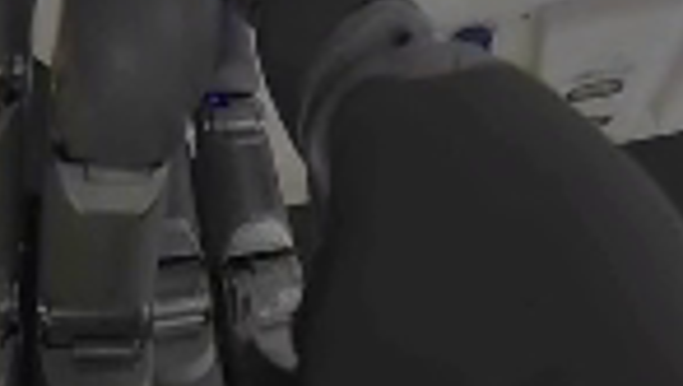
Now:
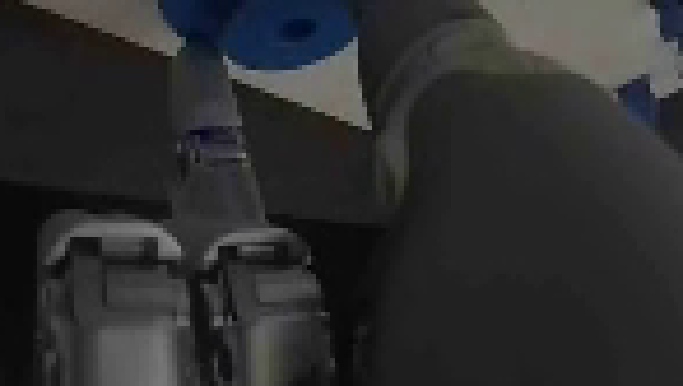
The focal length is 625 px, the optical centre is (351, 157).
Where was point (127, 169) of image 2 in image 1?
out of view
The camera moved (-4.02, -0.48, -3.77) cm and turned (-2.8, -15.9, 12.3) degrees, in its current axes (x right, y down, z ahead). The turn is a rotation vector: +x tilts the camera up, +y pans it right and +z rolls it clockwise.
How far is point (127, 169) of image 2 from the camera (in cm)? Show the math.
Match in image 1: out of view, so can't triangulate
Estimated depth ~ 26.9 cm
